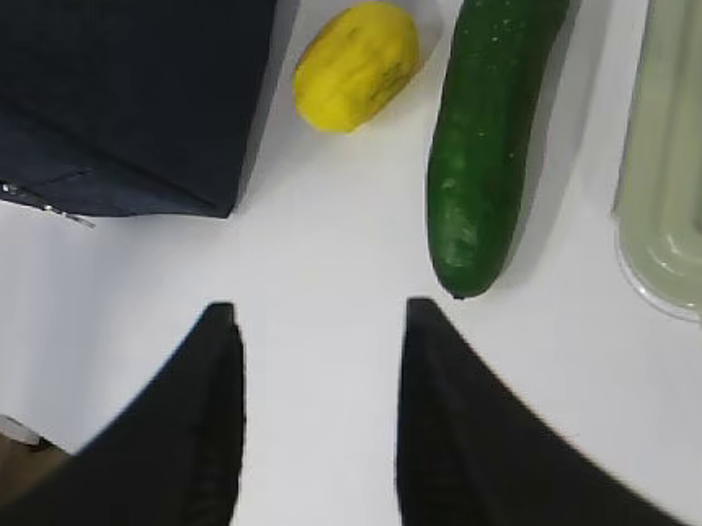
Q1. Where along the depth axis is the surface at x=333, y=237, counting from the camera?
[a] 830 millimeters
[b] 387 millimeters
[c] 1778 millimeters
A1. b

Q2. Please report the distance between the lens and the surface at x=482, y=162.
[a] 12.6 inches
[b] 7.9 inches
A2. a

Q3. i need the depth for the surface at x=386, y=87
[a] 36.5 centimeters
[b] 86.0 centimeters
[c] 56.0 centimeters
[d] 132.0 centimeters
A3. a

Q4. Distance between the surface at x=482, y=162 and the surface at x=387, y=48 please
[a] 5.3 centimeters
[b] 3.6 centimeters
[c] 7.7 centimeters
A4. c

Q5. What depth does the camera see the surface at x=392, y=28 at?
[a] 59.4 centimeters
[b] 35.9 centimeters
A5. b

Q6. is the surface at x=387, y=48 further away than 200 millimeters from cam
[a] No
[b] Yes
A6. b

